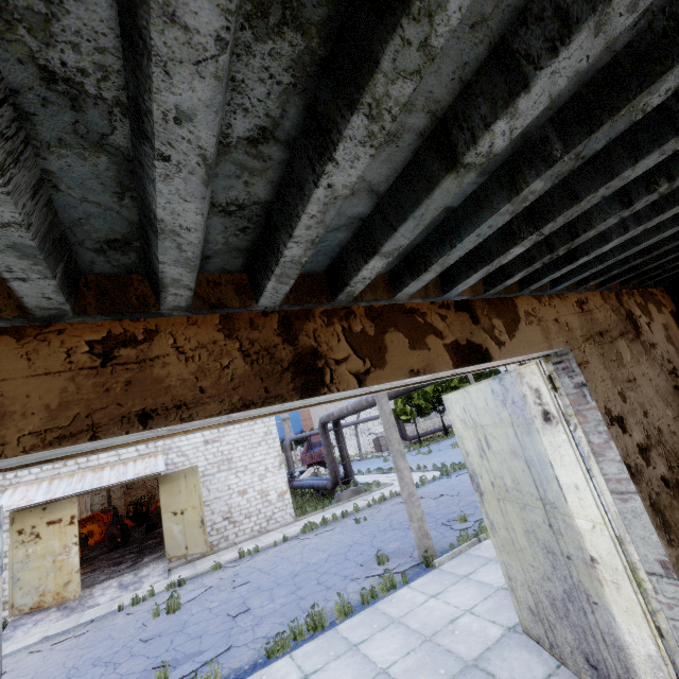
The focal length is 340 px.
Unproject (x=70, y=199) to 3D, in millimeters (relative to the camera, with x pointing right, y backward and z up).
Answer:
(-971, -1226, 504)

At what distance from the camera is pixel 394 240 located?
176 centimetres

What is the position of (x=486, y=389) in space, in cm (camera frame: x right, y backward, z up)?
(213, -492, -73)

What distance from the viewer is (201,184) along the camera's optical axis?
110 cm

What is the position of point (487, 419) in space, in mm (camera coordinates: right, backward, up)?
(2209, -5066, -1195)

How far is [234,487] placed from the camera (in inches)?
731

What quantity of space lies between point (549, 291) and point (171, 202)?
372cm

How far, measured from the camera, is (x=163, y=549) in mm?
19312

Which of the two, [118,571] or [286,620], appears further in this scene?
[118,571]

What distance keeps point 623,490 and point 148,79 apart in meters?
4.50

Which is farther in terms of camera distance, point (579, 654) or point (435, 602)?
point (435, 602)

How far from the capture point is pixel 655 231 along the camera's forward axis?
2.81 meters

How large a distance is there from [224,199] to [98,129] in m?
0.47

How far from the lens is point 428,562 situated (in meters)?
8.80

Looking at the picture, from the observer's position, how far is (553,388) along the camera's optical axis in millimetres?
3682

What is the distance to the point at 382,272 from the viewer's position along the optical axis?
2.48 m

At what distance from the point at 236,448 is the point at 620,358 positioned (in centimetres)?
1886

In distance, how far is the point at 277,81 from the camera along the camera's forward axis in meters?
1.02

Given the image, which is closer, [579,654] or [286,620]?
[579,654]

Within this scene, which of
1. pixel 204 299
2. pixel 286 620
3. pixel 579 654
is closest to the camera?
pixel 204 299

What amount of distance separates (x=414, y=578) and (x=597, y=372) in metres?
7.45

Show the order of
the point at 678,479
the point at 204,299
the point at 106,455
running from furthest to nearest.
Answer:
the point at 106,455, the point at 678,479, the point at 204,299

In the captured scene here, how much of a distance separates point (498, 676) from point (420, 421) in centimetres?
5346
